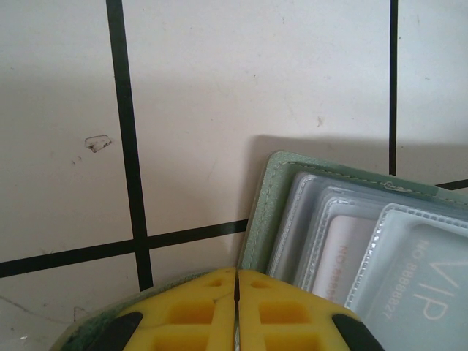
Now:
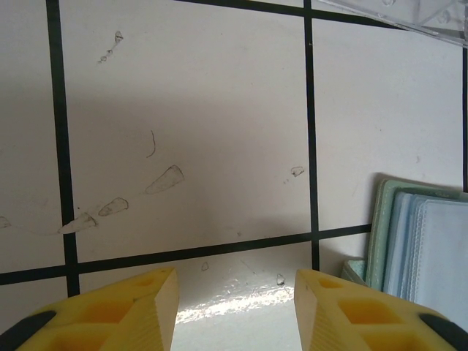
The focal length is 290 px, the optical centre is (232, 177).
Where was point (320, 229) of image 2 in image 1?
[150, 233]
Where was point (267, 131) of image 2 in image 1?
[26, 74]
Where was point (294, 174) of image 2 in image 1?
[92, 148]
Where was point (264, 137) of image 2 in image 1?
[21, 86]
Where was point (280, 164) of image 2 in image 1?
[61, 133]
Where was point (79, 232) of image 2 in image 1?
out of view
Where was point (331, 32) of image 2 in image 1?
out of view
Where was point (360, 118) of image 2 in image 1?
[215, 54]
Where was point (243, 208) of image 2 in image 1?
out of view
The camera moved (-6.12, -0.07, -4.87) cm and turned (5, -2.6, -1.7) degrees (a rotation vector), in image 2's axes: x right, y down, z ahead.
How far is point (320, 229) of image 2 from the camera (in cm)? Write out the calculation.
Same point in image 1: (150, 233)
Lens distortion: small
Corrected for the turn = (150, 233) rotated by (-5, 2.6, 1.7) degrees = (161, 257)
Shift in x = 161 - 320 = -159 px
Pixels from centre = 161 - 232 = -71 px
Depth = (focal length * move right - pixels from centre * move ahead) / shift = (290 * (-6.12) - (-71) * (-4.87)) / (-159) = (-1774.8 - 345.77) / (-159) = -2120.57 / (-159) = 13.3 cm
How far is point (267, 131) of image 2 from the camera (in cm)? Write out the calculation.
Same point in image 1: (26, 74)
Lens distortion: small
Corrected for the turn = (26, 74) rotated by (-5, 2.6, 1.7) degrees = (53, 99)
Shift in x = 53 - 267 = -214 px
Pixels from centre = 53 - 232 = -179 px
Depth = (focal length * move right - pixels from centre * move ahead) / shift = (290 * (-6.12) - (-179) * (-4.87)) / (-214) = (-1774.8 - 871.73) / (-214) = -2646.53 / (-214) = 12.4 cm
